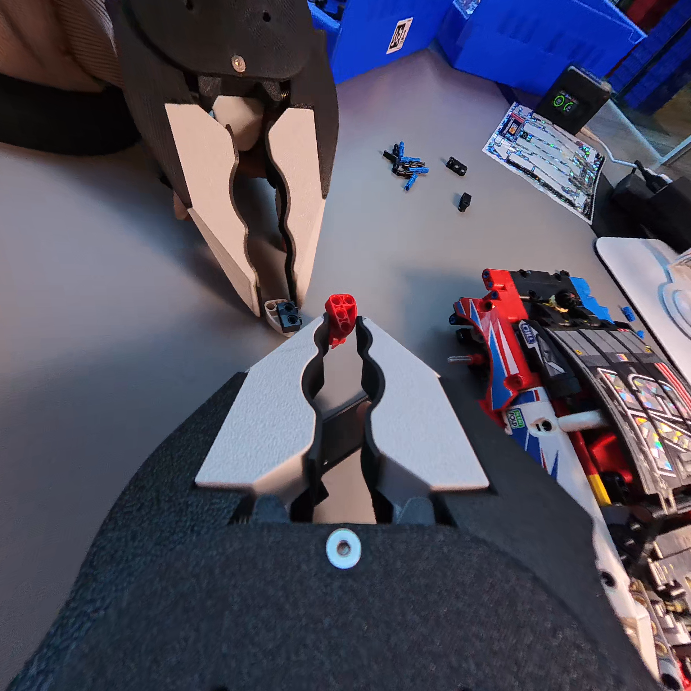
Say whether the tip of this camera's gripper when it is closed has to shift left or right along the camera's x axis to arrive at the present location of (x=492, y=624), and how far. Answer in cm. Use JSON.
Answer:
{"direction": "right", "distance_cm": 2.1}

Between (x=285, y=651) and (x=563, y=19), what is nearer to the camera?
(x=285, y=651)

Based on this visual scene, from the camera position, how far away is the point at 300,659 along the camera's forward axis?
0.127 feet

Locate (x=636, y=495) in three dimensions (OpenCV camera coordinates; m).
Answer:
(0.129, 0.066, 0.129)

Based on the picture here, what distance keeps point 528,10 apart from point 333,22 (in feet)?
1.038

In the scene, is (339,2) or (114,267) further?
(339,2)

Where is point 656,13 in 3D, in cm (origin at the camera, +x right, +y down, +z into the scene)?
(331.3, -353.5, 308.4)

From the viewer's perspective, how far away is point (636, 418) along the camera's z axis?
13.3 cm

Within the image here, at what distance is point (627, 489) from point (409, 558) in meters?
0.163

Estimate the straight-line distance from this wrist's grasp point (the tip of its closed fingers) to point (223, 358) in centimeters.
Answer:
7.2

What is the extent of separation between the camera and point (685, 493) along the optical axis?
0.130 metres

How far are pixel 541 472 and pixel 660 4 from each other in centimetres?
565.2

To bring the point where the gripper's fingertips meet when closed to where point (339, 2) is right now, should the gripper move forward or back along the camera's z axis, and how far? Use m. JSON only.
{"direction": "forward", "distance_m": 0.252}

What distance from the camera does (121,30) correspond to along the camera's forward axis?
0.371 feet

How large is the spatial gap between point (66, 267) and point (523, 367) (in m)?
0.255

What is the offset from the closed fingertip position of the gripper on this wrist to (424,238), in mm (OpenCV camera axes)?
(69, -79, 102)

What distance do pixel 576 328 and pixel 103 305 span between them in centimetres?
26.3

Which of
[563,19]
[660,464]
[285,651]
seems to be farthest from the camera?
[563,19]

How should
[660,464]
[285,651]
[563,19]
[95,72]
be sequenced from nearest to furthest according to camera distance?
[285,651]
[660,464]
[95,72]
[563,19]

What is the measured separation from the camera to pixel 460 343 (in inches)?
8.48

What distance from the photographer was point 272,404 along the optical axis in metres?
0.083

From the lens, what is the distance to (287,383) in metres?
0.091

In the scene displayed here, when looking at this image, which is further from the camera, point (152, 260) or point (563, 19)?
point (563, 19)

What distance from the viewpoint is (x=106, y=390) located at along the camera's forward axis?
5.50 inches

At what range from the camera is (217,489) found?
6.3 cm

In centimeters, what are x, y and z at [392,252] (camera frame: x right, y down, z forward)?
(3.8, -7.6, 23.6)

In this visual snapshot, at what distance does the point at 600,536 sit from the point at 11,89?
399 millimetres
